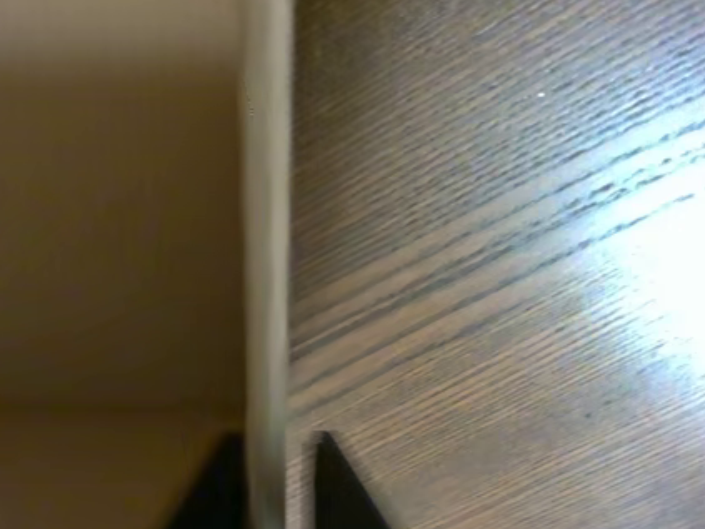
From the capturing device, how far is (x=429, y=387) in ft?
0.60

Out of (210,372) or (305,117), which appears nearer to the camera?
(305,117)

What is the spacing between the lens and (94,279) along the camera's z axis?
0.16 metres

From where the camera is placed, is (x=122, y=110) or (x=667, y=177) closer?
(x=122, y=110)

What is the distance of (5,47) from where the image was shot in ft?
0.44

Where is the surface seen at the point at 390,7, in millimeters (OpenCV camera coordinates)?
(10, -68, 145)

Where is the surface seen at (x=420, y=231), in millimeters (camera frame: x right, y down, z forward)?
(20, -10, 165)

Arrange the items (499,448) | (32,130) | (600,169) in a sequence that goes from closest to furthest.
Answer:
(32,130)
(600,169)
(499,448)

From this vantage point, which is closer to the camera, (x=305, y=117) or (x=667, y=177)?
(x=305, y=117)

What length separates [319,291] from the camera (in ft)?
0.55

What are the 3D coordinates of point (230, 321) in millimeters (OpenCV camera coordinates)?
(-39, 18, 168)

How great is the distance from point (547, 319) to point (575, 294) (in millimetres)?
11

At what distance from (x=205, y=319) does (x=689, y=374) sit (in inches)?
6.34

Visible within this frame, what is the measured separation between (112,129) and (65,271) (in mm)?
46

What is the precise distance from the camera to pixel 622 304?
0.18 m

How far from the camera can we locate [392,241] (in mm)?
165

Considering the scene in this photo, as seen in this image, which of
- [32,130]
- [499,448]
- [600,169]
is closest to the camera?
[32,130]

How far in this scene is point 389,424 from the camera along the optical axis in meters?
0.18

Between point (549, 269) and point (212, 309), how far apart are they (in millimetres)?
105

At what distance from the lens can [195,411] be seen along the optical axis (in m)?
0.18

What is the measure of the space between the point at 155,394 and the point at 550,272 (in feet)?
0.43

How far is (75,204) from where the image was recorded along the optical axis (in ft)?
0.49

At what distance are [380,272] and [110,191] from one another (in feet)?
0.28
